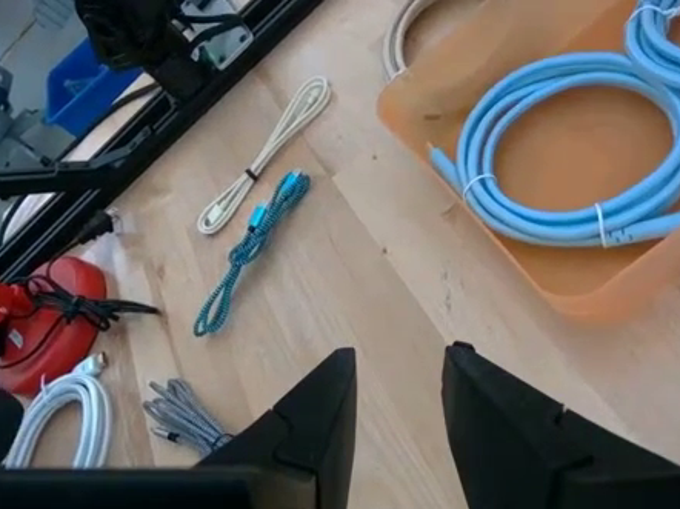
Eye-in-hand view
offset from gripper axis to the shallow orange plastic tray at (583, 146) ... 13.2 cm to the right, then 2.5 cm up
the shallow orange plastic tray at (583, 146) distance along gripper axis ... 21.4 cm
